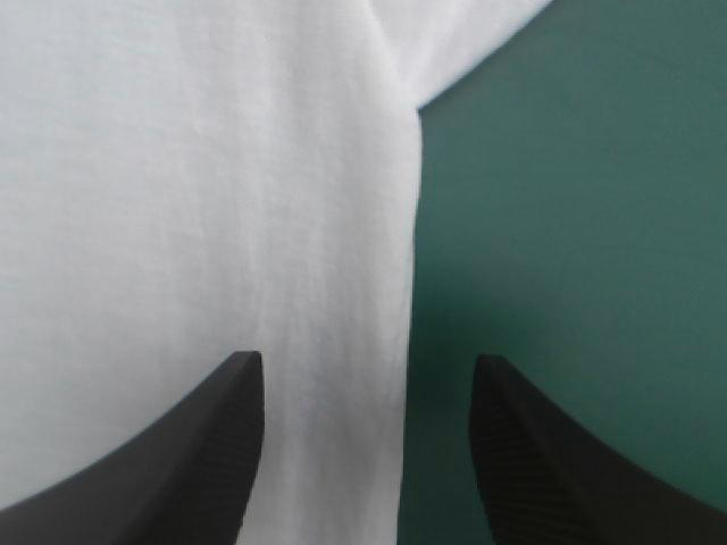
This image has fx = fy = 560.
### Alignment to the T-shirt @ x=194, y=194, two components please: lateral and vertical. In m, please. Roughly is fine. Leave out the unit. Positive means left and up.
(0.04, 0.04)

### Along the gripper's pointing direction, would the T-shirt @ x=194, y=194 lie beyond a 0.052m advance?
No.

